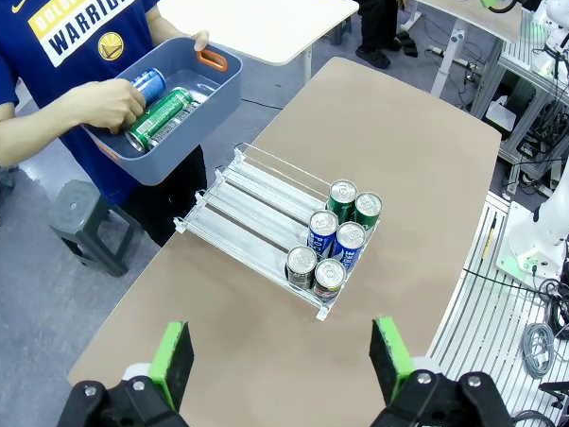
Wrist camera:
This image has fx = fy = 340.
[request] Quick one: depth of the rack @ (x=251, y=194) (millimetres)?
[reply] ~779 millimetres
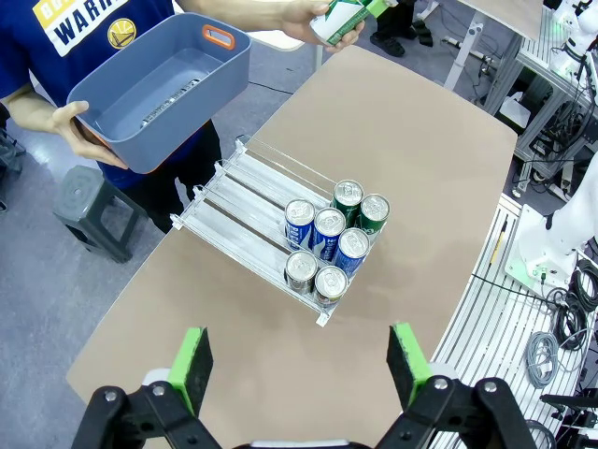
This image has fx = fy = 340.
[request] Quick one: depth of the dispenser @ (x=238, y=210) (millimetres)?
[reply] ~705 millimetres
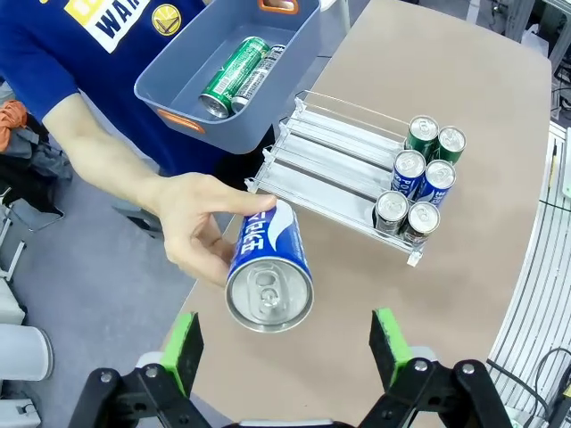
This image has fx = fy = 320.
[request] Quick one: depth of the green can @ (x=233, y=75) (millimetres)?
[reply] ~420 millimetres
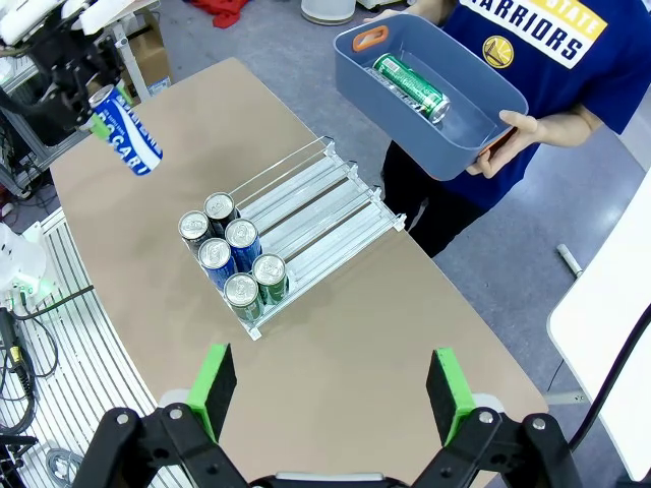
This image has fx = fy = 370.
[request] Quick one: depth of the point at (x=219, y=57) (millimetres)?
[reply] ~2079 millimetres
